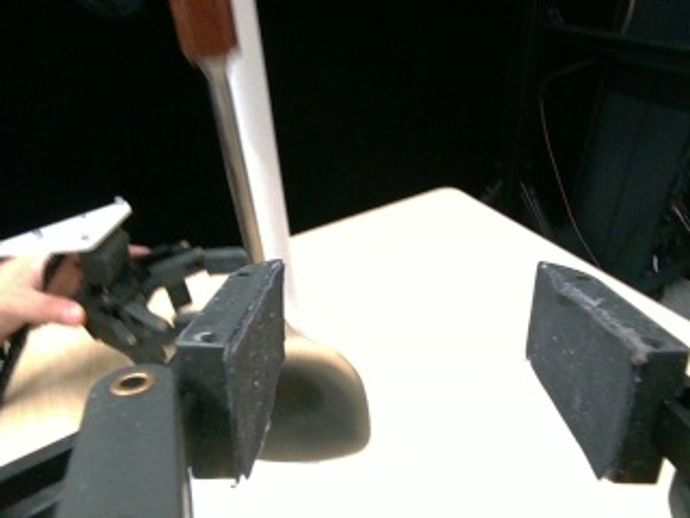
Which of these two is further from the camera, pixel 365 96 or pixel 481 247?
pixel 365 96

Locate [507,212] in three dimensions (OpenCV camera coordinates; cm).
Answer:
(54.5, -15.5, 154.7)

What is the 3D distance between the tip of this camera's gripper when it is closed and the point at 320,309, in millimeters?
398

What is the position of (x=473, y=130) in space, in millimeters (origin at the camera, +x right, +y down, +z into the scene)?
(403, -402, 1453)

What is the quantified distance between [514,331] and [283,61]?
0.86 metres

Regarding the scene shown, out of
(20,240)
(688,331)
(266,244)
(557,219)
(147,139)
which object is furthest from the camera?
(557,219)

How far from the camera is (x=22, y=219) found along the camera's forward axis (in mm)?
981

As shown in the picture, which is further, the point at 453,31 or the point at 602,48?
the point at 453,31

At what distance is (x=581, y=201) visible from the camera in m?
1.43

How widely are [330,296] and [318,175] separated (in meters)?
0.79

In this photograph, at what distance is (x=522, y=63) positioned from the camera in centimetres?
131.3

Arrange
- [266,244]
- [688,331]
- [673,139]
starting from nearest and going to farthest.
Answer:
[266,244] → [688,331] → [673,139]

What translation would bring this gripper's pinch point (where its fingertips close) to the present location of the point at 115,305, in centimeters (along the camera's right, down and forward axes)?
(-18.5, 2.8, 24.6)

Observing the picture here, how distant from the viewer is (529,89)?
4.379 ft

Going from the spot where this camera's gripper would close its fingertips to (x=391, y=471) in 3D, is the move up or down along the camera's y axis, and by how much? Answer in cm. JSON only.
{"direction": "down", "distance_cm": 14.6}

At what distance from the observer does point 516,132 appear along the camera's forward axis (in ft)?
4.62

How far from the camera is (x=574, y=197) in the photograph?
4.738 feet

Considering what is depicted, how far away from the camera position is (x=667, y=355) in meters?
0.07

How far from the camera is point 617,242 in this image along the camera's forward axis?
4.498 ft

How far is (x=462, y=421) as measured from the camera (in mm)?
376

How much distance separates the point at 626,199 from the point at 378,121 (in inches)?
29.02

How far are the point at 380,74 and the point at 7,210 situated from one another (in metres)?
0.90

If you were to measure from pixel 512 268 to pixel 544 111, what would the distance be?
3.459 ft

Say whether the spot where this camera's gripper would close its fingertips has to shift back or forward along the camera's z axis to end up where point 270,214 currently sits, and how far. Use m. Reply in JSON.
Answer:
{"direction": "forward", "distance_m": 0.110}

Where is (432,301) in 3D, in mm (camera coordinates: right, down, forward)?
(95, 45, 503)

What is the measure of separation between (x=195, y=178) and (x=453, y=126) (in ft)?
2.55

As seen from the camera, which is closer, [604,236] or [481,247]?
[481,247]
